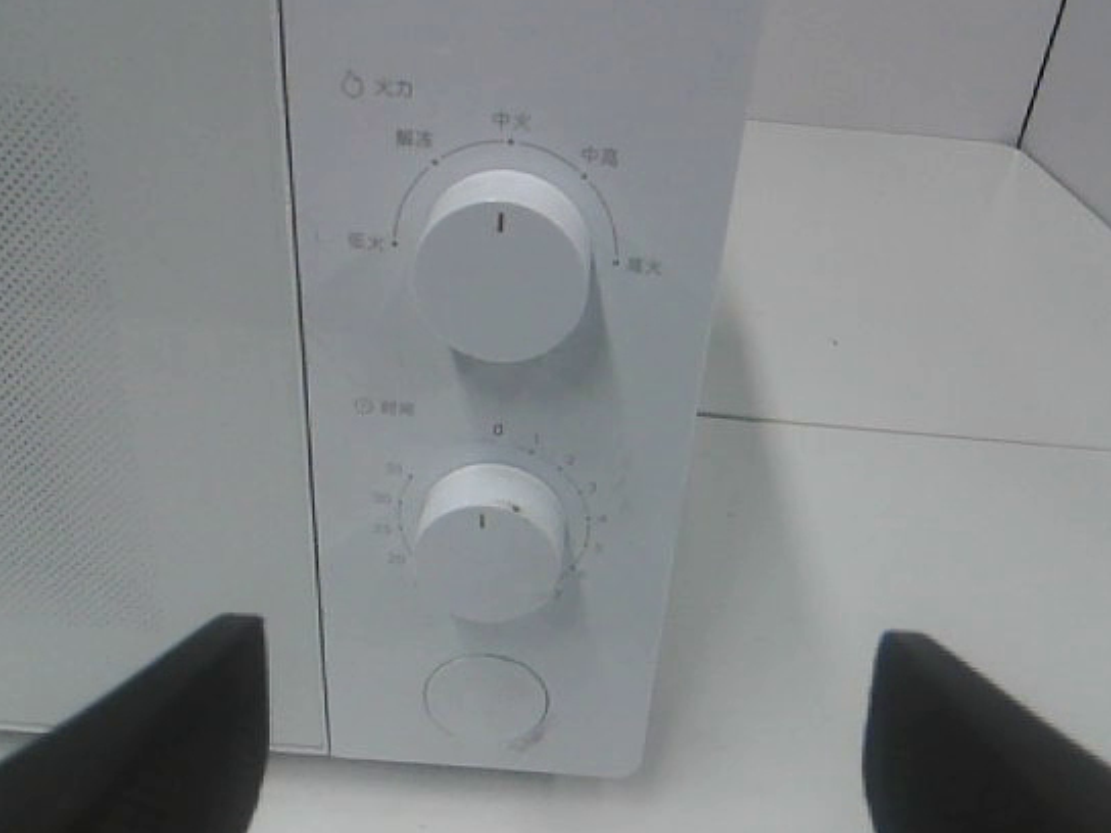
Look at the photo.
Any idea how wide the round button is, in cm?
3.5
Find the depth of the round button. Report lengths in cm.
29.1
